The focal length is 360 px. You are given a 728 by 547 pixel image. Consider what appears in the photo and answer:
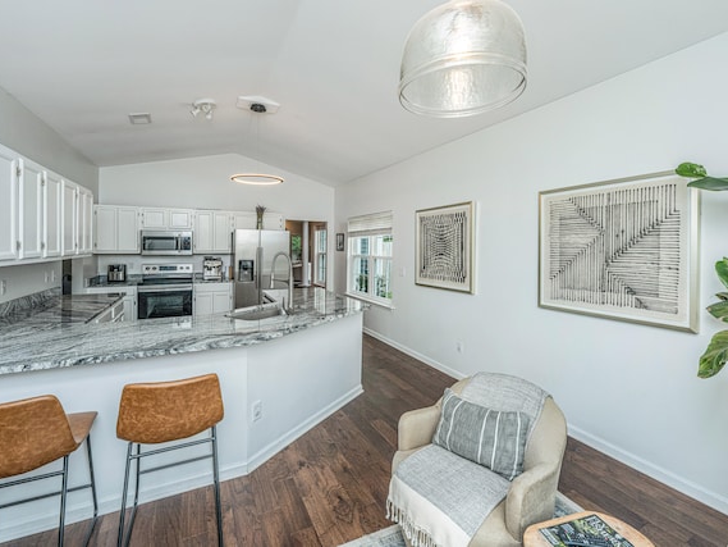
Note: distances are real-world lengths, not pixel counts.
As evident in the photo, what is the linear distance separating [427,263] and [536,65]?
2511 millimetres

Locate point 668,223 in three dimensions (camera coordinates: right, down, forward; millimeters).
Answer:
(1945, -318, 2357)

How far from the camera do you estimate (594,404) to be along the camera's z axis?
2810 mm

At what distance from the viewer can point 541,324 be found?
127 inches

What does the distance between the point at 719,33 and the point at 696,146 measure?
0.61 metres

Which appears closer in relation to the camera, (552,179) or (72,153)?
(552,179)

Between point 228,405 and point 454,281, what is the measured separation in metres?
2.79

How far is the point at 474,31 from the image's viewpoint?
1116mm

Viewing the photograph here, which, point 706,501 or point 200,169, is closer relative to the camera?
point 706,501

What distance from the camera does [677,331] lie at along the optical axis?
7.64ft

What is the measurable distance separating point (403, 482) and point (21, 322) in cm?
300

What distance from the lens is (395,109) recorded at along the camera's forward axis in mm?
3642

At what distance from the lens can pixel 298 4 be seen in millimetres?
2444

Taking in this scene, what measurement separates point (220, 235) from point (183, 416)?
5.06m

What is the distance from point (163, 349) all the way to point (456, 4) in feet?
6.69

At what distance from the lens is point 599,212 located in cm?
274

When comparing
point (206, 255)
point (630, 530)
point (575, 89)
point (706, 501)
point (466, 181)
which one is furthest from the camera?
point (206, 255)

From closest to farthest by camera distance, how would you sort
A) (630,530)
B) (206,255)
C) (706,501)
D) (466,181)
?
(630,530), (706,501), (466,181), (206,255)

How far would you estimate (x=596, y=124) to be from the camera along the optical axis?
2.75 metres

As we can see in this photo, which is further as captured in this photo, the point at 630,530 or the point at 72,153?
the point at 72,153

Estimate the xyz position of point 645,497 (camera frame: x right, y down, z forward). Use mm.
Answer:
(1720, 1370, 2252)

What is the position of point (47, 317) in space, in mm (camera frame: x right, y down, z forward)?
(-2565, 354, 2926)

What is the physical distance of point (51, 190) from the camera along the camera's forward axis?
308 centimetres
